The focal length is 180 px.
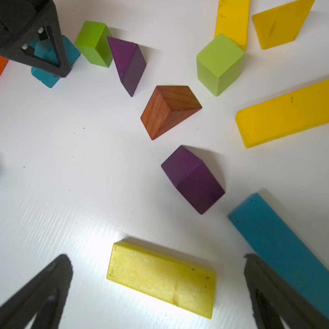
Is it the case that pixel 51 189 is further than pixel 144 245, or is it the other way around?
pixel 51 189

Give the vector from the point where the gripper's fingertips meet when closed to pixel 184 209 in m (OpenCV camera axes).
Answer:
(0.023, -0.010, 0.077)

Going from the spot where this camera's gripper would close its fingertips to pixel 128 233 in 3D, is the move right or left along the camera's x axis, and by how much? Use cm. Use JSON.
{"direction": "left", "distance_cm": 3.1}

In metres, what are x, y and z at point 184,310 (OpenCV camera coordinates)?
(0.016, 0.114, 0.158)

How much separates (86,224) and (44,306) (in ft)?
0.363

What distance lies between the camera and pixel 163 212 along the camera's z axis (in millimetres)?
176

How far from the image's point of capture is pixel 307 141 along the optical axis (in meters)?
0.163

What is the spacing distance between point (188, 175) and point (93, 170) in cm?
10.8

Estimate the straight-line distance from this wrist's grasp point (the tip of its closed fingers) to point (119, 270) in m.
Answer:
0.080

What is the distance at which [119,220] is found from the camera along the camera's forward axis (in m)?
0.181

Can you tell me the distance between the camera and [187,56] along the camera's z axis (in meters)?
0.203

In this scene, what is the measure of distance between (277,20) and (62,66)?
0.713 feet

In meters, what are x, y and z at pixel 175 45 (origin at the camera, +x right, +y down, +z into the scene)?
(0.012, -0.126, 0.208)

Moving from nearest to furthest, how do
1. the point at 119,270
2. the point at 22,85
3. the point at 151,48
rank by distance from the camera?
the point at 119,270, the point at 151,48, the point at 22,85

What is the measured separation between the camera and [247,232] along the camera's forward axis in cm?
14.7

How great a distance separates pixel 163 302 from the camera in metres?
0.161

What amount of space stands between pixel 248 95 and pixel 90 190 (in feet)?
0.600

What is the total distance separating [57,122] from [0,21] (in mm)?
98

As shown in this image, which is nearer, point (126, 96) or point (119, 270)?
point (119, 270)

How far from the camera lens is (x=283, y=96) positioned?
0.519ft

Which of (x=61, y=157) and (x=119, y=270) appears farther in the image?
(x=61, y=157)

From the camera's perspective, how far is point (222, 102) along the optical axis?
0.185m

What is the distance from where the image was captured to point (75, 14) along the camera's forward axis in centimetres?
25.0

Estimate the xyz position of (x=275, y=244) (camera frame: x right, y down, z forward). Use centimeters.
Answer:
(8.2, 5.5, 14.2)

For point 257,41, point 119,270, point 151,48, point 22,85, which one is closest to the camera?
point 119,270

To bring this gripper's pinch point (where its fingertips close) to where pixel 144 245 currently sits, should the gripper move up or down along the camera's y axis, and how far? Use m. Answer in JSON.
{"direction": "down", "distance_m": 0.022}

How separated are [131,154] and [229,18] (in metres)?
0.159
